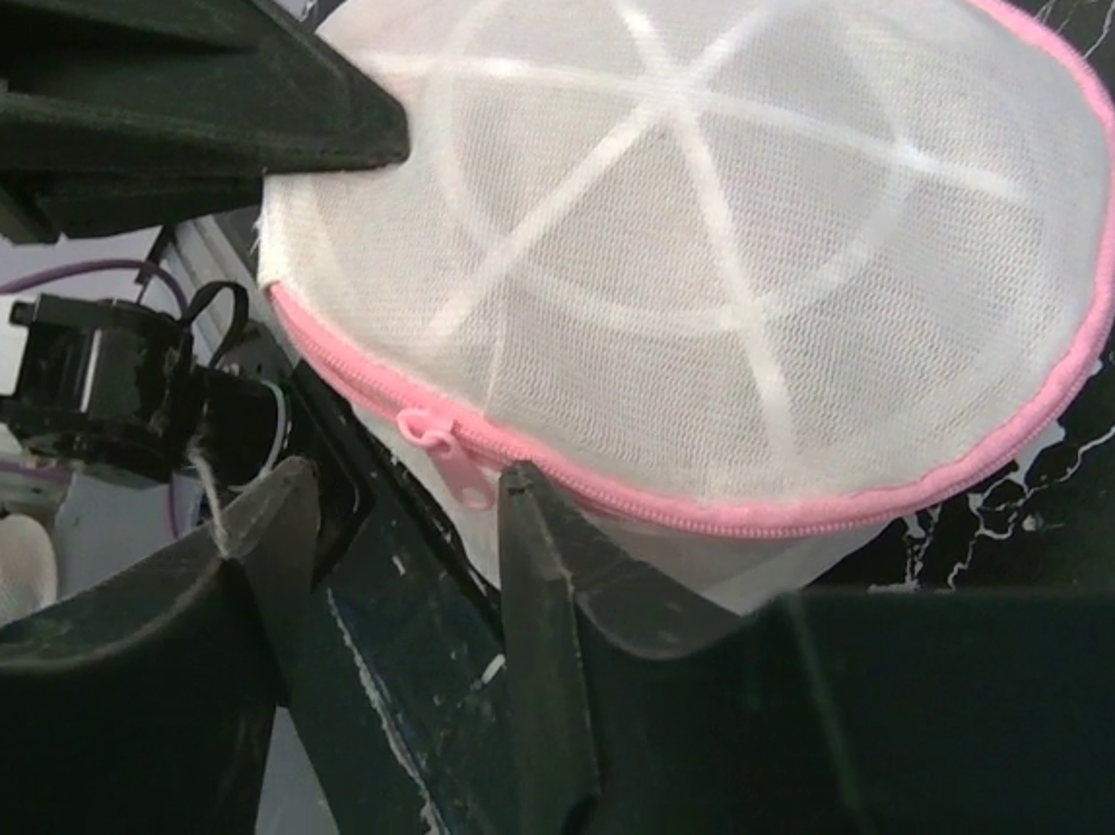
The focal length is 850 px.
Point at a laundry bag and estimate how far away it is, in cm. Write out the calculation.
Pixel: (721, 272)
Opposite edges: (263, 217), (1110, 318)
Span in the image = √((1110 - 263)² + (318 - 217)²) = 853 px
Real span ≈ 15.2 cm
Distance = focal length × real span / span in the image = 850 × 15.2 / 853 = 15.1 cm
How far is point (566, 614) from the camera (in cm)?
7.9
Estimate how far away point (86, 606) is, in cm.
8.1
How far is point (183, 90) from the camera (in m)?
0.16
